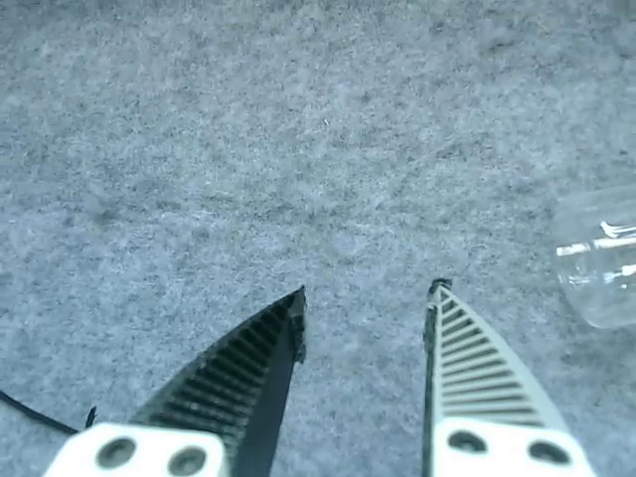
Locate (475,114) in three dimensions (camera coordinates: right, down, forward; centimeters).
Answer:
(6.4, -5.0, 18.2)

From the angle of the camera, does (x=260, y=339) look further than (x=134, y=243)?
No

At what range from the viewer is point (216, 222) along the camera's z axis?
7.29 inches

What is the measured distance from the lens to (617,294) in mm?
157

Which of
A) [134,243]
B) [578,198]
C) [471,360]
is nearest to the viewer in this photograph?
[471,360]

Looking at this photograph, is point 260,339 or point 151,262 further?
point 151,262

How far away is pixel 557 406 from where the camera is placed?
0.150 metres

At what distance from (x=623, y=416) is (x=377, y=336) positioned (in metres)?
0.084

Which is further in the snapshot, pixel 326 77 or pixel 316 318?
pixel 326 77

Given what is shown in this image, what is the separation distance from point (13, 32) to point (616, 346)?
304 millimetres

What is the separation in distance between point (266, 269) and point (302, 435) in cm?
6.2

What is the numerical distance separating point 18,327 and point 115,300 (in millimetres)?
43

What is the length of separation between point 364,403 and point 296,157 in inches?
3.94

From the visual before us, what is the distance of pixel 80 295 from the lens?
185 mm

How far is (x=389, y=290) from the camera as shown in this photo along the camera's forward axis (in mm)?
168

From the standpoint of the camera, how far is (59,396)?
0.576 ft

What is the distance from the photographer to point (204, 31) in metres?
0.212

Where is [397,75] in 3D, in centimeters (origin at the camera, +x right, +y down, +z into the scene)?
(3.4, -7.0, 19.1)

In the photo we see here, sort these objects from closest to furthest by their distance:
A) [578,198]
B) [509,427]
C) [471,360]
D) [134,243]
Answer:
[509,427] < [471,360] < [578,198] < [134,243]

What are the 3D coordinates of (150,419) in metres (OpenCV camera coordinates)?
(-0.031, 0.033, 0.084)

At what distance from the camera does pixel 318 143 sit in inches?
7.41

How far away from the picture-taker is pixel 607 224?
163 mm

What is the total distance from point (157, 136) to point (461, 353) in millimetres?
159
